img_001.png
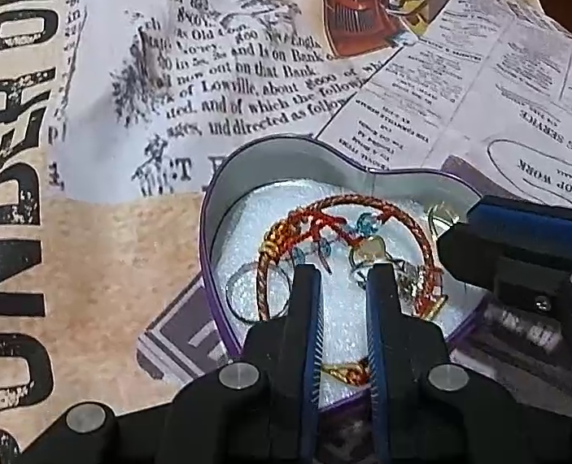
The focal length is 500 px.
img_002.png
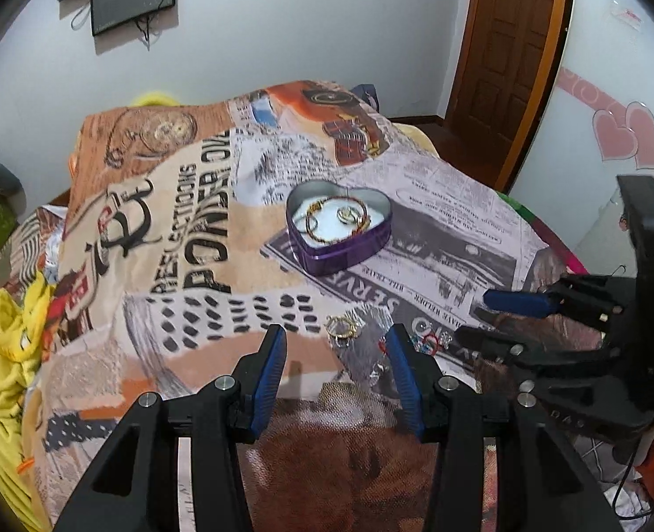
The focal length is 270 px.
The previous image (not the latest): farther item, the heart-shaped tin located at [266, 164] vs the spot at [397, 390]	The heart-shaped tin located at [266, 164].
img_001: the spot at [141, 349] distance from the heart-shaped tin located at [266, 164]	7.9 cm.
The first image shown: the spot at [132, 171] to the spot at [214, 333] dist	7.4 cm.
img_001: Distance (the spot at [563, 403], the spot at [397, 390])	10.4 cm.
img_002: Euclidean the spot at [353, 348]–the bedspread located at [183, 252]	16.0 cm.
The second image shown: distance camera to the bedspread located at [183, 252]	20.9 cm.
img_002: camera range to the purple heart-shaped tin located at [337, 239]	22.4 cm.
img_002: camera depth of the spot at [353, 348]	18.4 cm.
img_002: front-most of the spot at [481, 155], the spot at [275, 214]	The spot at [275, 214].
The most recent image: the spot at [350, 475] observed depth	11.1 cm.
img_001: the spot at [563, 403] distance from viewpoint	14.7 cm.
